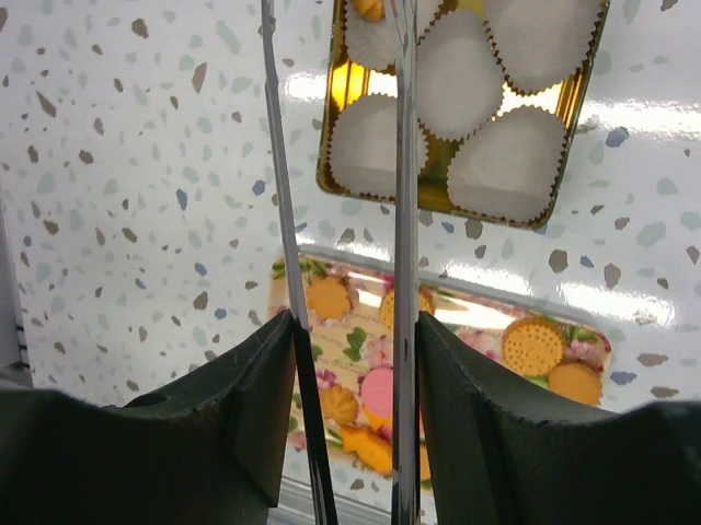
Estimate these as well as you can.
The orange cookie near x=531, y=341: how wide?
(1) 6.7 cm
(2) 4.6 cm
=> (2)
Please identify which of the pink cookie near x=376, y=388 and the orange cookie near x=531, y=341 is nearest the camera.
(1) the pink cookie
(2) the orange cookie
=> (2)
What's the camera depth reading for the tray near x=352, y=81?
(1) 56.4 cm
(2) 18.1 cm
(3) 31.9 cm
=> (3)
